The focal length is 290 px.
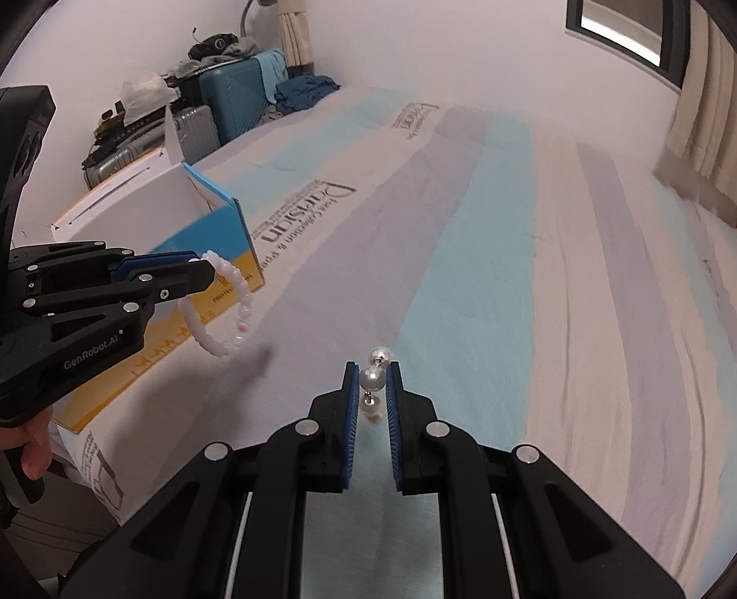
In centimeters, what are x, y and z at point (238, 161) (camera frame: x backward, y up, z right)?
(-61.9, 34.4, -32.5)

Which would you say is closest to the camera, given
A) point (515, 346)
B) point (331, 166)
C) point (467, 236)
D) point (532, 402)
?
point (532, 402)

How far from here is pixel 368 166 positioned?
565 millimetres

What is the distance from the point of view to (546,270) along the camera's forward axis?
0.362m

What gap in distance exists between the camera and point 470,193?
495 millimetres

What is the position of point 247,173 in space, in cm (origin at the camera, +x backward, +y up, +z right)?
(-57.1, 28.2, -27.3)

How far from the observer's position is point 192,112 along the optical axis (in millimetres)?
639

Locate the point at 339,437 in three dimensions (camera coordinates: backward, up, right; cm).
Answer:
(-7.4, -3.8, -0.8)

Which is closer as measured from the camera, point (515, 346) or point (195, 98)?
point (515, 346)

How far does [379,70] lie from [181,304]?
113.1cm

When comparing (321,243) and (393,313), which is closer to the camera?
(393,313)

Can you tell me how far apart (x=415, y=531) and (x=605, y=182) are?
2.916ft

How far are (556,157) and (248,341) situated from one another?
85.3 centimetres

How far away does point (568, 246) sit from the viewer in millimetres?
403

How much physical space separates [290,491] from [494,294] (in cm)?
33.2

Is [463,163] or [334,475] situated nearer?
[334,475]

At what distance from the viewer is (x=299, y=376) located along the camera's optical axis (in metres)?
0.261

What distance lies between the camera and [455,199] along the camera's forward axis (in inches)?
18.81

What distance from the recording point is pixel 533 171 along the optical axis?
1.868 feet

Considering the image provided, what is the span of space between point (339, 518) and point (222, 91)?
1087 mm

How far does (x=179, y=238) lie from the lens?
22.2cm

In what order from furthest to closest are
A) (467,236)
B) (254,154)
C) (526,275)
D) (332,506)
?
1. (254,154)
2. (467,236)
3. (526,275)
4. (332,506)

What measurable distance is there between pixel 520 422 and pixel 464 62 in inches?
41.90
